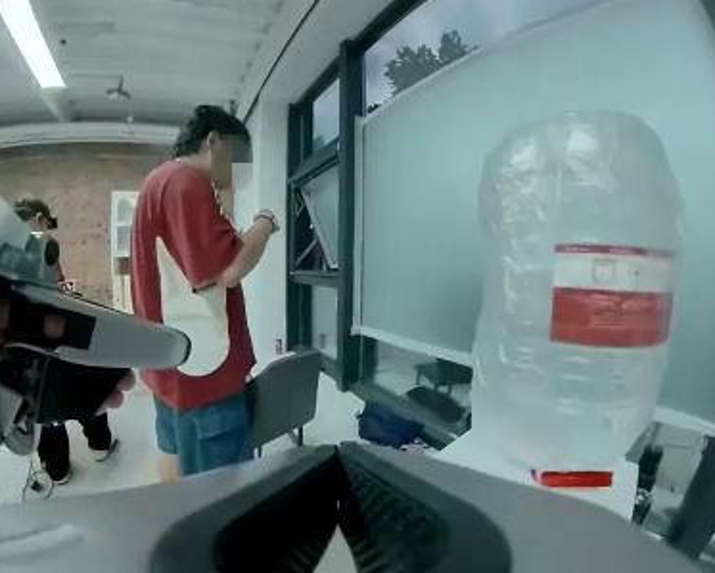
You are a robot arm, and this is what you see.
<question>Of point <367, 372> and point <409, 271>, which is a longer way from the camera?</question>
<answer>Point <367, 372> is further away.</answer>
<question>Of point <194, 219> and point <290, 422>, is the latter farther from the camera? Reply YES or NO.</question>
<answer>YES.</answer>
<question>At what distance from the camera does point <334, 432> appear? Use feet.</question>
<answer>It's roughly 4.1ft from the lens.</answer>
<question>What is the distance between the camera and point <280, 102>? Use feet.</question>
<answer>Depth: 5.7ft.</answer>
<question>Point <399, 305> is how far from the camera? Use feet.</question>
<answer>The depth is 4.1ft.</answer>
